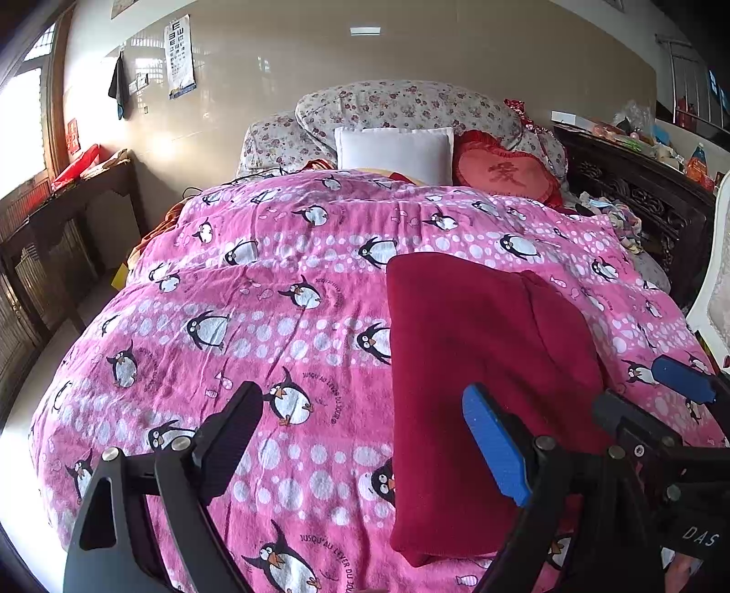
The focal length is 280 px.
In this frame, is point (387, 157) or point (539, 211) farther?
point (387, 157)

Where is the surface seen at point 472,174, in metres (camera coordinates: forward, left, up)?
(0.813, -0.365, 0.442)

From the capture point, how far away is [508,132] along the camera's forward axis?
0.823 metres

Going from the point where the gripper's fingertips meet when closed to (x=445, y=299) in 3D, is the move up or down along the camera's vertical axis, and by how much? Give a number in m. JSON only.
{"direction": "up", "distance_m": 0.041}

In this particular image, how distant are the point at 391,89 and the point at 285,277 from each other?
0.905 m

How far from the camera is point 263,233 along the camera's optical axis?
362mm

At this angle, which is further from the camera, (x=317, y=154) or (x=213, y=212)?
(x=317, y=154)

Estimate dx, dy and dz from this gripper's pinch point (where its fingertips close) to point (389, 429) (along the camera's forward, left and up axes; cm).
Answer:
(6.9, -2.1, -5.9)

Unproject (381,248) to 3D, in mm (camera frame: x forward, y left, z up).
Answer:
(362, -24, 77)

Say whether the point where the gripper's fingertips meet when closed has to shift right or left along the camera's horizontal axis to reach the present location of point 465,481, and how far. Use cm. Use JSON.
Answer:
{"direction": "right", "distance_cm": 5.2}

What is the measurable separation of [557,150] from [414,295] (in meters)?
1.155

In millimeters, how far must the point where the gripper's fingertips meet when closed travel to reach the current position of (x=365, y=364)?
119

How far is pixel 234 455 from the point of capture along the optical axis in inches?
3.06

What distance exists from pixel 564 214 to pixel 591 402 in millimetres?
761

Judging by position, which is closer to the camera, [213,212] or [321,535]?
[321,535]

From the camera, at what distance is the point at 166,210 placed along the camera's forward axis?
1348 millimetres

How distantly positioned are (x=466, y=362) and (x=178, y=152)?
5.604 ft

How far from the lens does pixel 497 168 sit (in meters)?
0.785

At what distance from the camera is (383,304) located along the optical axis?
1.016 ft

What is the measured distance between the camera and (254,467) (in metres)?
0.172

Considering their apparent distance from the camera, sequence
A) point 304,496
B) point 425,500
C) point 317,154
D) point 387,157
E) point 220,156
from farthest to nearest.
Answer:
point 220,156 > point 317,154 > point 387,157 > point 304,496 > point 425,500

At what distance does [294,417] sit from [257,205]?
1.080 feet

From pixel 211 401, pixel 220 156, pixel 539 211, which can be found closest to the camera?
pixel 211 401

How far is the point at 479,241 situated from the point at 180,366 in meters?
0.382

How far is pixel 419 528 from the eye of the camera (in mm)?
103

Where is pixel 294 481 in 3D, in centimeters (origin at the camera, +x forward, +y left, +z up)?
(16.7, 4.8, -12.3)

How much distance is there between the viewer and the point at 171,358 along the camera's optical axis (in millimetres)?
238
